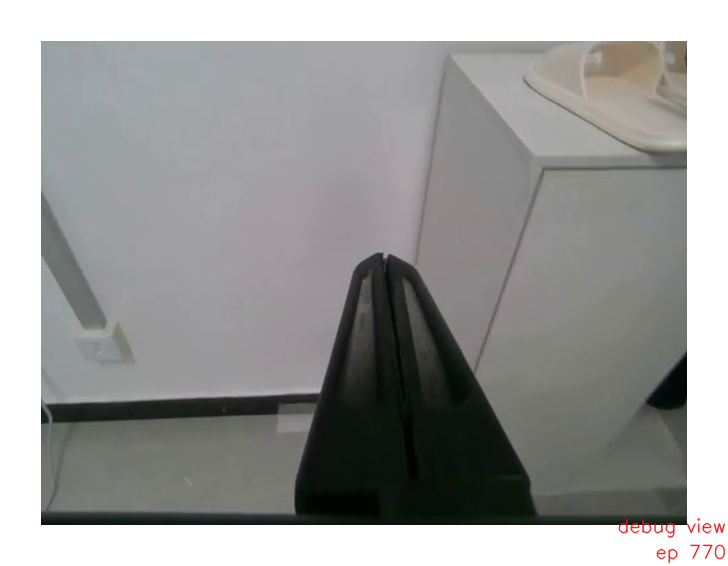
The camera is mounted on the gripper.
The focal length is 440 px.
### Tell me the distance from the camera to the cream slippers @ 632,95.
About 0.401 m

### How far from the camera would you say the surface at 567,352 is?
About 0.515 m

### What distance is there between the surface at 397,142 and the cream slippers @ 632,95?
About 0.310 m

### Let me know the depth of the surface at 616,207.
About 0.378 m

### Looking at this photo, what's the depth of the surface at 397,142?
About 0.638 m

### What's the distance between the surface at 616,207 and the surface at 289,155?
About 0.435 m

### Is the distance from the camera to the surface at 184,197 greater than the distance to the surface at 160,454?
No

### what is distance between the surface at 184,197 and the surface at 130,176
About 0.080 m

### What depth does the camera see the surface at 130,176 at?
About 0.624 m

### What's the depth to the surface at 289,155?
About 0.636 m

